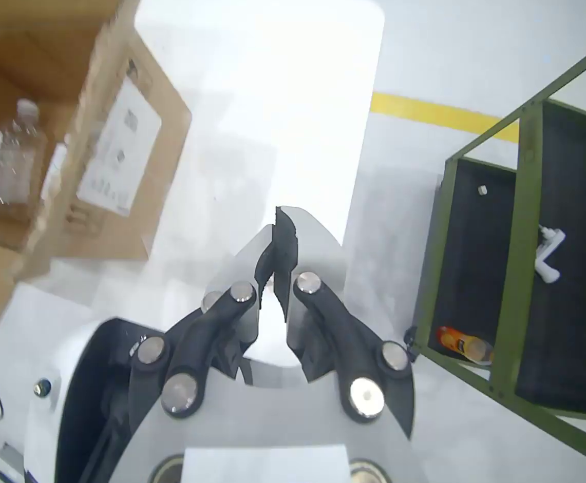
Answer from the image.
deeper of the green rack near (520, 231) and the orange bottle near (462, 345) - The orange bottle
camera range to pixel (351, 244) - 94.9 centimetres
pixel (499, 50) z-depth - 103.5 centimetres
